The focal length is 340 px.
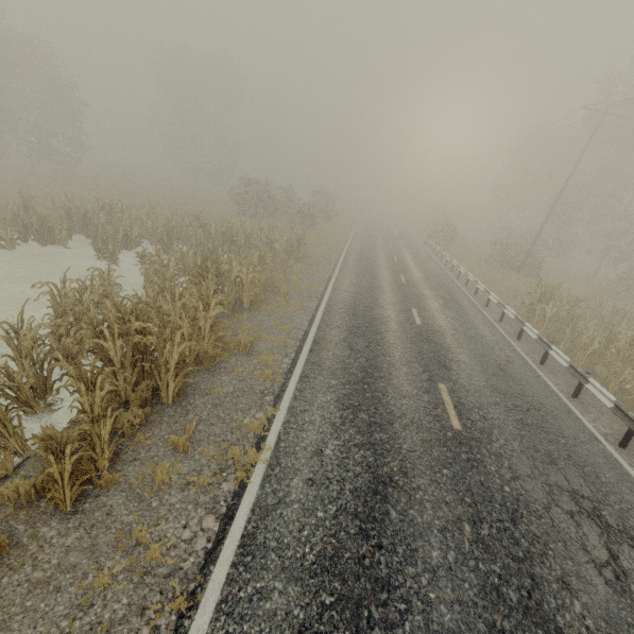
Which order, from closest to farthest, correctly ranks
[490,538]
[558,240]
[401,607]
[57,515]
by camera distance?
[401,607], [57,515], [490,538], [558,240]

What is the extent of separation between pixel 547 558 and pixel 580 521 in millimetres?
1236

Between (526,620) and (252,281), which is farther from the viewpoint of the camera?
(252,281)

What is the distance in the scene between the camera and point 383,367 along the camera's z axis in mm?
9119

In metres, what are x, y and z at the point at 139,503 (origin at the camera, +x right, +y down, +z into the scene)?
(-2.49, 2.61, 4.77)

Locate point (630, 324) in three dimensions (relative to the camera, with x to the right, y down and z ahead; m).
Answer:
(13.65, 0.30, 15.13)

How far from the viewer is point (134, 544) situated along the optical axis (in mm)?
4289

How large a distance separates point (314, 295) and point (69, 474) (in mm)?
10917

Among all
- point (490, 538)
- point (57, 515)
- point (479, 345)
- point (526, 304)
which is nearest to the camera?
point (57, 515)

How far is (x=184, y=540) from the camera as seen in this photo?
444 centimetres

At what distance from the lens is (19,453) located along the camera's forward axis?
5.35m

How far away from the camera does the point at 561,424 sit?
326 inches

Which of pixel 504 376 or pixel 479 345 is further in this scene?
pixel 479 345

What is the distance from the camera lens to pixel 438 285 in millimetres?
19129

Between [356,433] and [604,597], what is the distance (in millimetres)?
3852

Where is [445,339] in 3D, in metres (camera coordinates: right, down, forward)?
(4.39, 0.74, 11.76)

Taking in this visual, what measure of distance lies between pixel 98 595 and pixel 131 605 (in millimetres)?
392

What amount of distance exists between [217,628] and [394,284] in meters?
15.6

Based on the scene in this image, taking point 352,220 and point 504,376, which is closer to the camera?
point 504,376

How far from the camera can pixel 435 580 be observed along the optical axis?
4328 millimetres

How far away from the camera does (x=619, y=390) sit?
33.7 ft
